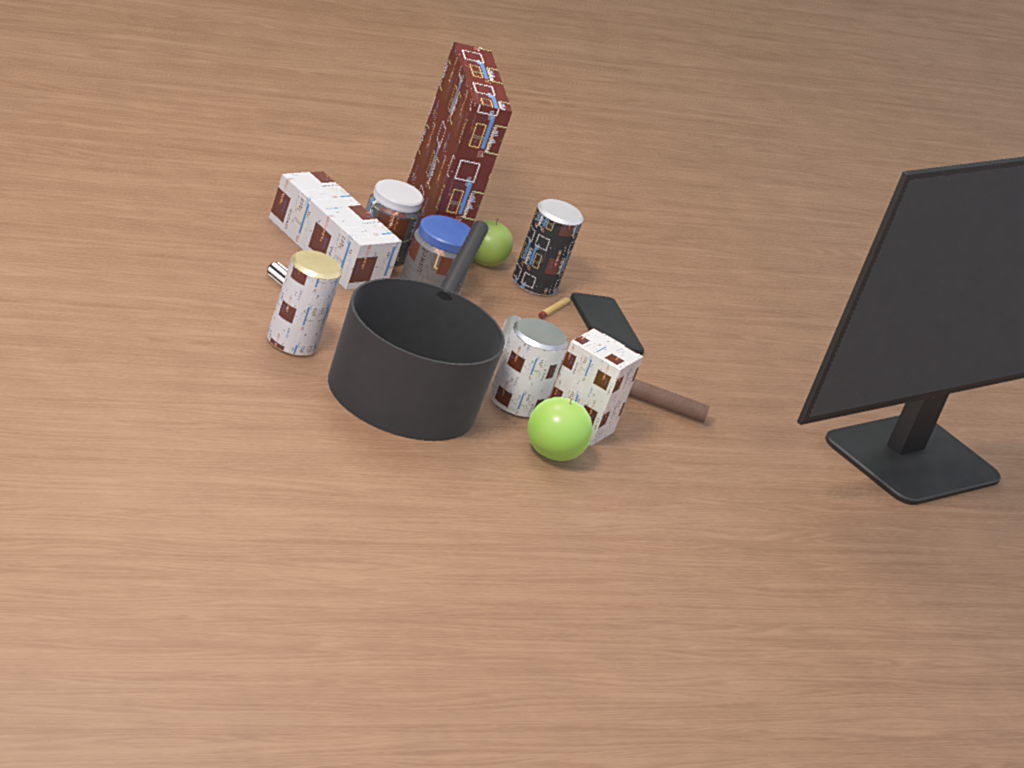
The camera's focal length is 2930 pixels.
The camera sees the box at (598, 379) at a depth of 3.69 m.
The range from the camera to point (68, 194) is 3.87 m.
The range from the camera to the can at (528, 366) is 3.69 m.
